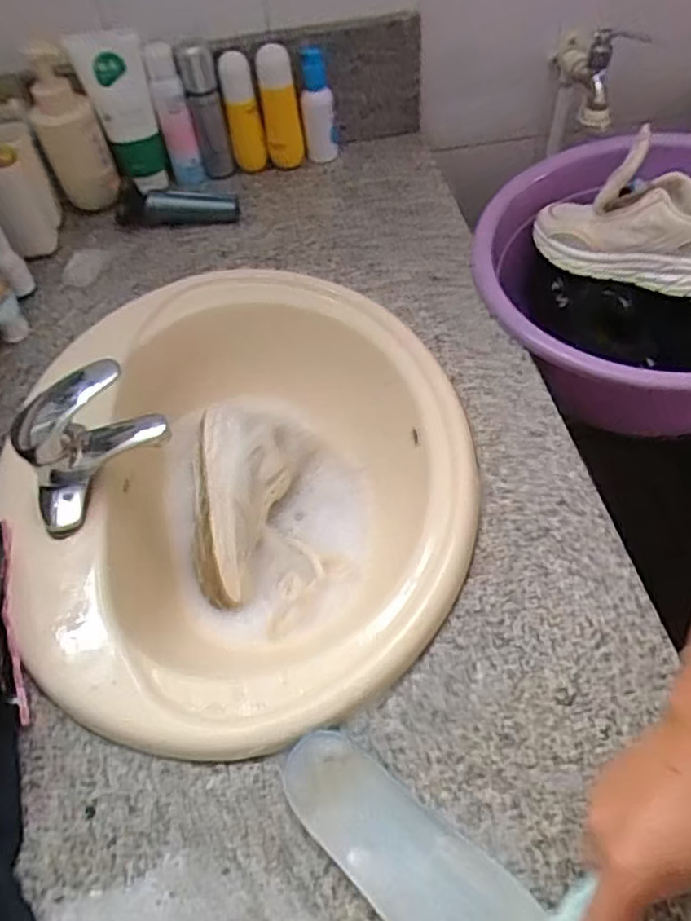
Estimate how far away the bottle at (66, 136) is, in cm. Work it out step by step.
Edges: (28, 45), (104, 209)
Real size ≈ 23.5 cm
Apparent size = √((104 - 28)² + (209 - 45)²) = 181 px
Focal length ≈ 650 px
Distance from the camera = focal length · real size / apparent size = 650 · 23.5 / 181 = 84.4 cm
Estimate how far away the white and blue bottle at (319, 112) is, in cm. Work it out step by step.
Edges: (311, 46), (323, 164)
Real size ≈ 16.4 cm
Apparent size = √((323 - 311)² + (164 - 46)²) = 119 px
Distance from the camera = focal length · real size / apparent size = 650 · 16.4 / 119 = 89.6 cm
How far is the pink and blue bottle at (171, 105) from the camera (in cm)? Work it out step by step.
Edges: (153, 42), (192, 187)
Real size ≈ 20.0 cm
Apparent size = √((192 - 153)² + (187 - 42)²) = 150 px
Distance from the camera = focal length · real size / apparent size = 650 · 20.0 / 150 = 86.7 cm
